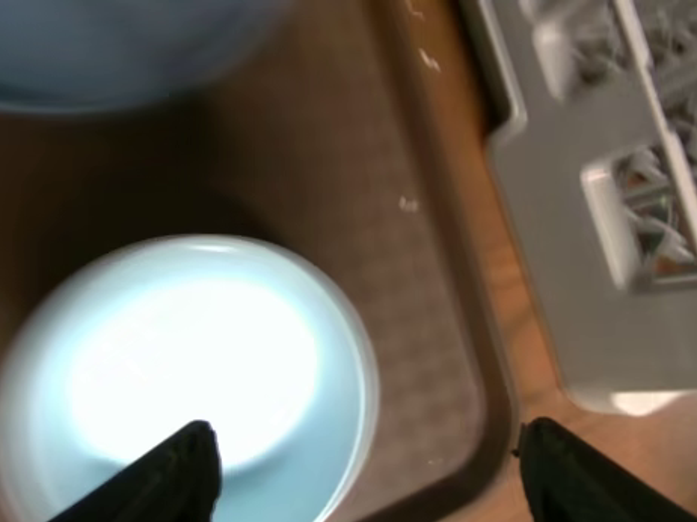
How far should the hand move laterally to line up with the brown chequered serving tray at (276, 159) (millimetres)?

left by 43 mm

quick one: wrist camera frame, up or down for the fingers to point at the brown chequered serving tray

up

How far ahead of your fingertips is the brown chequered serving tray, counting only the way the gripper faces (millimetres)?

around 168 mm

